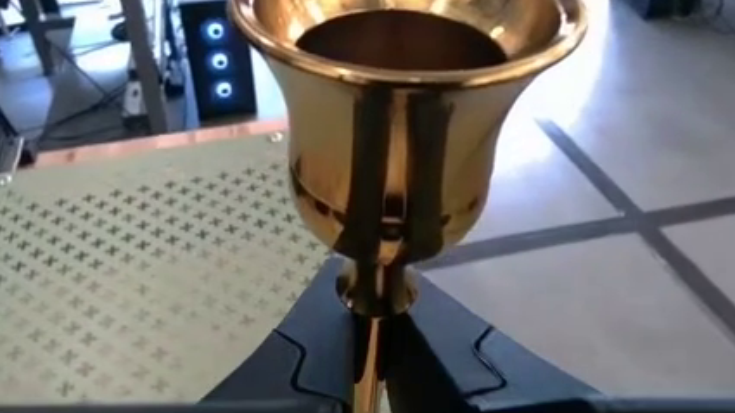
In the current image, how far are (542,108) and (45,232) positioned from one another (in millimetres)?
2215

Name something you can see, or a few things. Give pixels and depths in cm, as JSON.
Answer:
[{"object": "brass holder", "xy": [398, 92], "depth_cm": 6.2}]

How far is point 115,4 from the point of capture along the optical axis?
2.530 m

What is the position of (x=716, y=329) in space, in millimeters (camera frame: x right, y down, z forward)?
(869, 306, 1479)

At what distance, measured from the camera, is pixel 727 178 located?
1952 mm

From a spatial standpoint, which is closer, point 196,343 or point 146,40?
point 196,343

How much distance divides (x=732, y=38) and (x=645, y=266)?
177.7 cm

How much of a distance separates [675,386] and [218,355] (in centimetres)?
139.6

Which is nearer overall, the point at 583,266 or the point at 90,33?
the point at 583,266

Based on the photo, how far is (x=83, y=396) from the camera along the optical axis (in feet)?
0.738

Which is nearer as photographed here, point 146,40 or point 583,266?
point 146,40

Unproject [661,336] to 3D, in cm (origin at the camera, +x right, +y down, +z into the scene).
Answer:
(72.5, 32.1, 145.9)

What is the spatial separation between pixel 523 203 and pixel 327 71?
1.846 meters

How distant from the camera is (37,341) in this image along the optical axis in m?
0.244

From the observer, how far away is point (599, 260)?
1652 millimetres

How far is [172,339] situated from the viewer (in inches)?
9.77

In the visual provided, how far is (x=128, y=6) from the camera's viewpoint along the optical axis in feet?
4.291

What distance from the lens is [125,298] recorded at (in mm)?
264
